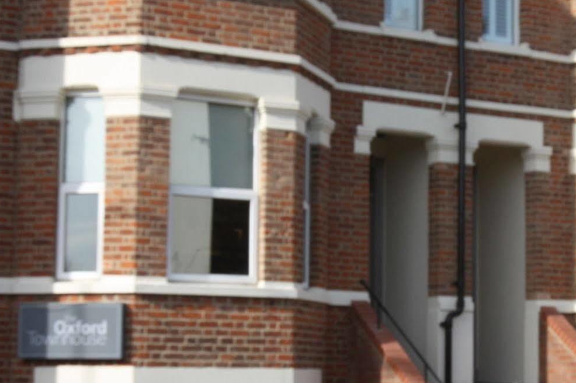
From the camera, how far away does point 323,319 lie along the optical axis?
15736 mm

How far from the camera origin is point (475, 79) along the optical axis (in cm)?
1772

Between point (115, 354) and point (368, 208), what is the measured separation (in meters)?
4.32

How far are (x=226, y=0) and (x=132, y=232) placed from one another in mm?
2667

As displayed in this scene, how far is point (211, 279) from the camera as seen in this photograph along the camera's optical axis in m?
14.4

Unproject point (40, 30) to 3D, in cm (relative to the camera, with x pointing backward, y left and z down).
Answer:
(-1476, 257, -168)

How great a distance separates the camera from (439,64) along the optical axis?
17.5 meters

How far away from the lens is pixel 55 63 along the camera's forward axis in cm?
1463

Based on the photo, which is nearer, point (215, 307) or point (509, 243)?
point (215, 307)

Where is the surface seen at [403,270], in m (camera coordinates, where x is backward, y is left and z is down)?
(-17.69, -1.47, 1.00)

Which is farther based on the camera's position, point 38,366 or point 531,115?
point 531,115

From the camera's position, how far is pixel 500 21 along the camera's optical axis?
18177 millimetres

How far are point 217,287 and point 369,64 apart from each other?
13.4 feet

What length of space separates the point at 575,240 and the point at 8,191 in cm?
744

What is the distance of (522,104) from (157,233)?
19.5 feet

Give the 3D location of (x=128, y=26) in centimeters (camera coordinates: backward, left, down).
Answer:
(-1437, 162, -167)

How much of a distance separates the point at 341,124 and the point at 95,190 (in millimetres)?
3532

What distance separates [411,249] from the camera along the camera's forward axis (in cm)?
1755

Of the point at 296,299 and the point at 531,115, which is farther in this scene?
the point at 531,115

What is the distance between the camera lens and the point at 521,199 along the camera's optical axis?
59.2 feet

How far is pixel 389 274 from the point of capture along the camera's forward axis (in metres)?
17.9
